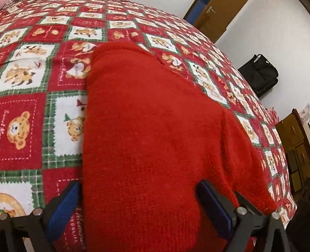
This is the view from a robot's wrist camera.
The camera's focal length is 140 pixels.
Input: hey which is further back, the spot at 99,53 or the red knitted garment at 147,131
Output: My answer is the spot at 99,53.
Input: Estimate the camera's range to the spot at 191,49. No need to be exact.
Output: Maybe 411 millimetres.
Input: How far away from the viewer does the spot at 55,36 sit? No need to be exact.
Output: 197 millimetres or so.
